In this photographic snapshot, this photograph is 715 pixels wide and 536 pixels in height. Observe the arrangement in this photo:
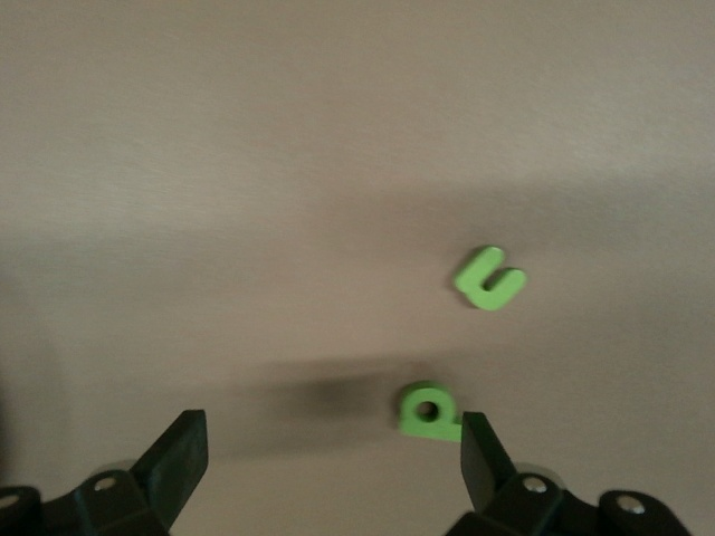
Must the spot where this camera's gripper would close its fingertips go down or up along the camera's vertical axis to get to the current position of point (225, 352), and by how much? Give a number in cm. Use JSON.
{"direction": "up", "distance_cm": 2.6}

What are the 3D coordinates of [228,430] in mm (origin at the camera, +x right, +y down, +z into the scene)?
(-62, 74, 203)

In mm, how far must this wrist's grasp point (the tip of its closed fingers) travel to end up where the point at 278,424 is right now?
49

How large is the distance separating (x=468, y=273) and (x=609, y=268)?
6.6 cm

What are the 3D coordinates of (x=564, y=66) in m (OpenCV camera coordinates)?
(0.086, -0.087, 0.181)

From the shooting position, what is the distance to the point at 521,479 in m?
0.107

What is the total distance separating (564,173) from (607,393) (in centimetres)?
10.5

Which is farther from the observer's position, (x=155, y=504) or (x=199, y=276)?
(x=199, y=276)

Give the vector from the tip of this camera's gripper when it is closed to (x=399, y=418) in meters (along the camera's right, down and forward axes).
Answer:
(0.028, 0.005, 0.036)

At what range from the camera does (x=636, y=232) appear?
0.191m

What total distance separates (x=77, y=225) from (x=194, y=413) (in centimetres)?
10.6

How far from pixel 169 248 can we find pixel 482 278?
137 millimetres

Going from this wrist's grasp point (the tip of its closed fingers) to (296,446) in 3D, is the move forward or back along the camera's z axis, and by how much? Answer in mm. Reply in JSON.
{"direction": "forward", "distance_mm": 40}

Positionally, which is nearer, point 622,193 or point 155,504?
point 155,504

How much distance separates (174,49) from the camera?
17.8 centimetres

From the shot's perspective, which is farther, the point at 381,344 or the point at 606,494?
the point at 381,344

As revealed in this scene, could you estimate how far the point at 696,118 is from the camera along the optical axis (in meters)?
0.185

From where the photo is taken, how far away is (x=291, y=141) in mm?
184

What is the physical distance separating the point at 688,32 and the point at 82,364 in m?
0.301

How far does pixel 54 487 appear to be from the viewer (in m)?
0.206

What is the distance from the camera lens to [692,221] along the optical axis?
0.191 m

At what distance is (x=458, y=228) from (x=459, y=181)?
2.0 centimetres

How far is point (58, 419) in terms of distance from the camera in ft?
0.660

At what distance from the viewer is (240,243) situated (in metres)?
0.190

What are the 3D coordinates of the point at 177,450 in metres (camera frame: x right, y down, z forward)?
(-0.054, 0.052, 0.127)
